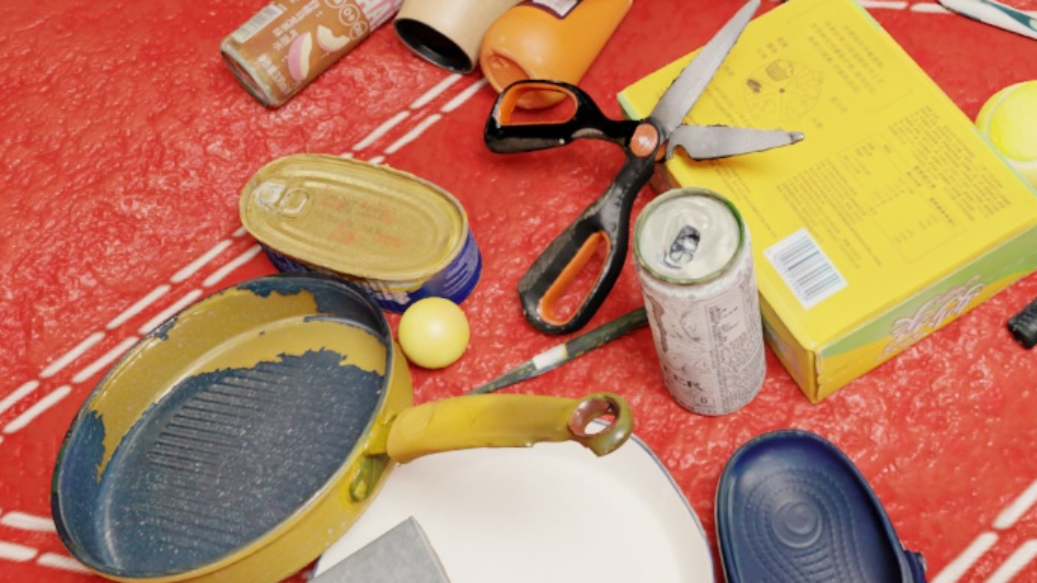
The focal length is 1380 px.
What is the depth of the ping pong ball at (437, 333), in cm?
78.8
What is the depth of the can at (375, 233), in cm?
82.9
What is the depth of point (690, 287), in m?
0.68
